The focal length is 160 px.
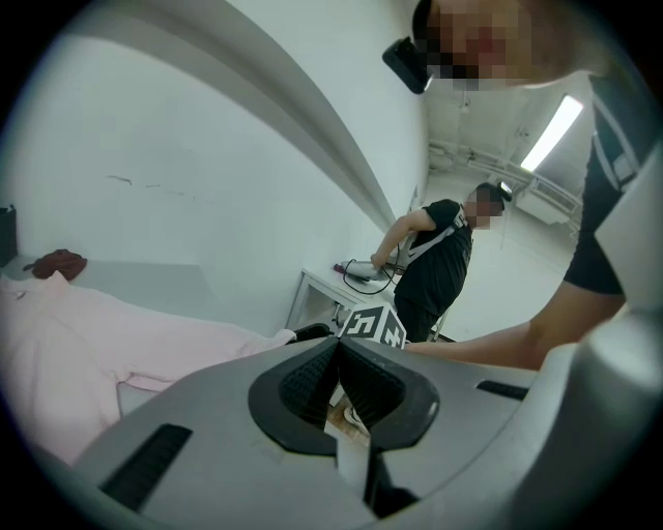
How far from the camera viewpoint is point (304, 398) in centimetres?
6.5

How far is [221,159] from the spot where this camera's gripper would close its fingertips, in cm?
61.5

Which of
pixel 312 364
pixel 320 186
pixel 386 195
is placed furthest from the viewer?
pixel 386 195

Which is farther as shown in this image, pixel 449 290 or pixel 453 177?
pixel 453 177

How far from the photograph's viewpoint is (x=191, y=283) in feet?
1.187

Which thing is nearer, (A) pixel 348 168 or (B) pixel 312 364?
(B) pixel 312 364

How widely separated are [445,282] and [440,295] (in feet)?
0.218

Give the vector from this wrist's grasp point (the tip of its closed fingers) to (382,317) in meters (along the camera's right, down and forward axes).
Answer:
(0.055, 0.017, 0.086)

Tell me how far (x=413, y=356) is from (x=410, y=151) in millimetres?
1933

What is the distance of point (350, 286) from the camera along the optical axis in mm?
930

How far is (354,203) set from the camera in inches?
45.89

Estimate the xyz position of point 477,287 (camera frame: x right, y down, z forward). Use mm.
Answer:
(2542, 416, 2212)

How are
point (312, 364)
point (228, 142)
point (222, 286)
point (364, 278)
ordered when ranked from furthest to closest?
point (364, 278), point (222, 286), point (228, 142), point (312, 364)

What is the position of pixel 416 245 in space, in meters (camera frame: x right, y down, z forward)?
(0.398, -0.089, 0.705)

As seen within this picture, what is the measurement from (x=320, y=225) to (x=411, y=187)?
1651 millimetres

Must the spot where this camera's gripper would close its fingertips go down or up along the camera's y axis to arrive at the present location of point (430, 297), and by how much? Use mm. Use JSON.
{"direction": "down", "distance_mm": 102}

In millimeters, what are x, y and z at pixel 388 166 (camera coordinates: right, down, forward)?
(410, -744, 1037)

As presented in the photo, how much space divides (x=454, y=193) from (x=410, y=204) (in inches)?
54.49

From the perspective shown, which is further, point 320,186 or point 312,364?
point 320,186

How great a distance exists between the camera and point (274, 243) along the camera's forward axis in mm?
724

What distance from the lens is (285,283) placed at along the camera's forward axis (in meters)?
0.898

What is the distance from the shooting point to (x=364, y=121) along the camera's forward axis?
618 mm

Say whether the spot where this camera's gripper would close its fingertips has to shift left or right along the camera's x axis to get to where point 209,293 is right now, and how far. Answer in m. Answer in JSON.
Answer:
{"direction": "left", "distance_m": 0.365}

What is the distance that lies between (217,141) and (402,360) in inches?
26.03

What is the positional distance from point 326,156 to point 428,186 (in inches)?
118.81

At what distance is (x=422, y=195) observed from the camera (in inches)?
104.68

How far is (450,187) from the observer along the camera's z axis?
8.260ft
